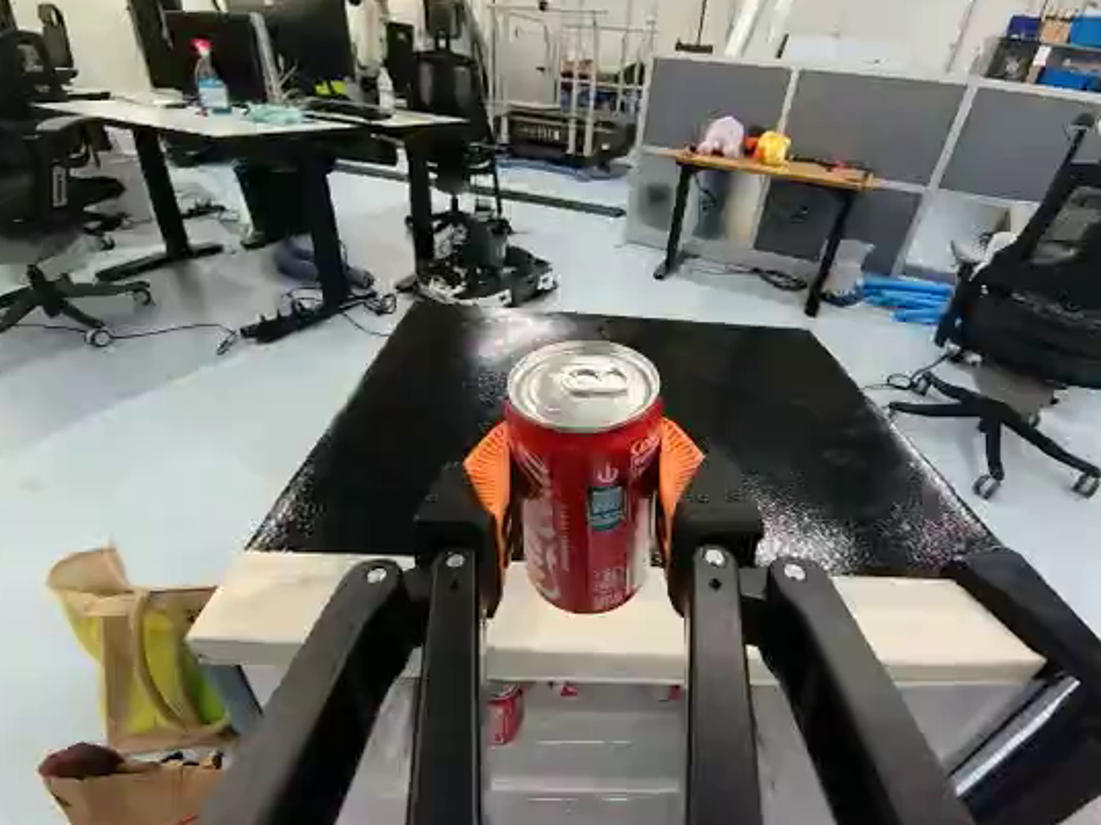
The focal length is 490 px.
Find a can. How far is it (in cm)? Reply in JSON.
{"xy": [582, 399], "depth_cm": 16.9}
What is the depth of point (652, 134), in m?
3.063
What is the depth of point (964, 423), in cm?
191.6
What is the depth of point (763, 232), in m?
3.096
